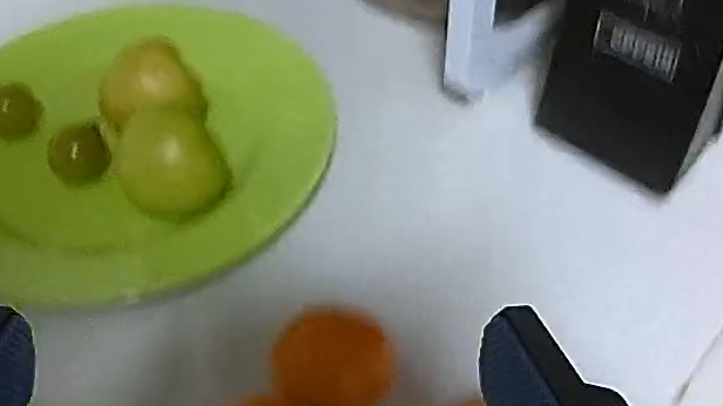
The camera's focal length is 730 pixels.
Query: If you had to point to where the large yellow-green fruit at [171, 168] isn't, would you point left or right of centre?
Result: right
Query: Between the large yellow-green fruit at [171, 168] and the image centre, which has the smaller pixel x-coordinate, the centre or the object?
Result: the object
